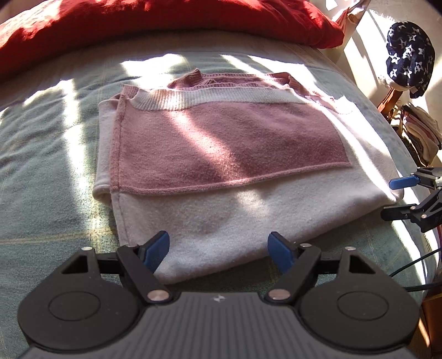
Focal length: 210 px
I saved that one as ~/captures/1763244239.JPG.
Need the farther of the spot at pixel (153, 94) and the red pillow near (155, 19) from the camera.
the red pillow near (155, 19)
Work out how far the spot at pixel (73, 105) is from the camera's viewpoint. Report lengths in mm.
245 mm
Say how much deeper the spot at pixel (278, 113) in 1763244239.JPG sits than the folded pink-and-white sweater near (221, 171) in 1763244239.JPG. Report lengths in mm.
65 mm
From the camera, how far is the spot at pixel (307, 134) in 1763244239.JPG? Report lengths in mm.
257 mm
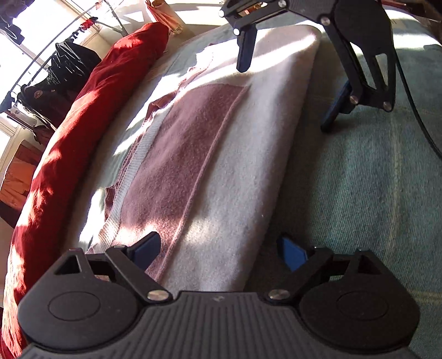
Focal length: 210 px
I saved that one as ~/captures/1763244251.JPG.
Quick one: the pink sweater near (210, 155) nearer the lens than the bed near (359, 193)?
no
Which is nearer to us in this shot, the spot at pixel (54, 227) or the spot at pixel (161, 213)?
the spot at pixel (161, 213)
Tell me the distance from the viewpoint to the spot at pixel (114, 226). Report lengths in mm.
266 mm
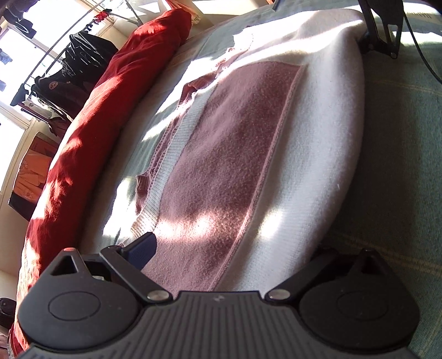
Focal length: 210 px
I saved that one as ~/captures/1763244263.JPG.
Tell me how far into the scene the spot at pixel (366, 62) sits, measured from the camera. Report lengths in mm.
148 mm
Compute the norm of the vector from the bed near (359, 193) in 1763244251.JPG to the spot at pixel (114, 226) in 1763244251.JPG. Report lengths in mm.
292 mm
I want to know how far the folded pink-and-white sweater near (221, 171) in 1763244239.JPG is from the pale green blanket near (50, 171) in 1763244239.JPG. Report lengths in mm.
206 mm
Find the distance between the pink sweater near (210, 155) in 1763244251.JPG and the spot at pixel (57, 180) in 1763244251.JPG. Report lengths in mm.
483 mm
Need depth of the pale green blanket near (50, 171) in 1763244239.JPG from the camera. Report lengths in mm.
185 mm
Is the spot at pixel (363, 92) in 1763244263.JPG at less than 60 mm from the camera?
no
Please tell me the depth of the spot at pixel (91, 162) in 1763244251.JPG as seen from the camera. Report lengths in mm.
511 mm
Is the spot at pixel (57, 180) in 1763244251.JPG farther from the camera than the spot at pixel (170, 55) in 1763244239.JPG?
yes
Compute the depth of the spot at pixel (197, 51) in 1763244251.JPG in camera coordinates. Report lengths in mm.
456 mm
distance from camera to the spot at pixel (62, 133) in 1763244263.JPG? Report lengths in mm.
1331 mm
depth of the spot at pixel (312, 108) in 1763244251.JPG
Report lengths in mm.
171 mm
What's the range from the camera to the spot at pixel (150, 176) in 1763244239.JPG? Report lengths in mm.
188 mm
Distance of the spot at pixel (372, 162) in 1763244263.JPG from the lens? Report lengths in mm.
119 mm
